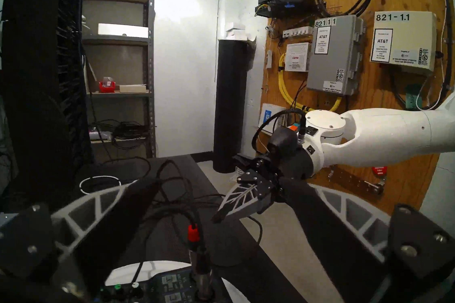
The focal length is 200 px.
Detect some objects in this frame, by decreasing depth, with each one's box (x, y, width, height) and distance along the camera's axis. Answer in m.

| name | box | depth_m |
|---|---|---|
| white box | [225, 22, 20, 9] | 1.694 |
| black cylinder | [213, 40, 37, 133] | 1.690 |
| white box | [226, 29, 21, 11] | 1.654 |
| white box | [258, 103, 28, 32] | 1.471 |
| white box | [119, 84, 29, 9] | 1.420 |
| yellow cable | [278, 53, 64, 59] | 1.380 |
| white box | [284, 42, 25, 30] | 1.204 |
| white box | [98, 23, 51, 15] | 1.198 |
| gray utility box | [307, 15, 59, 80] | 0.870 |

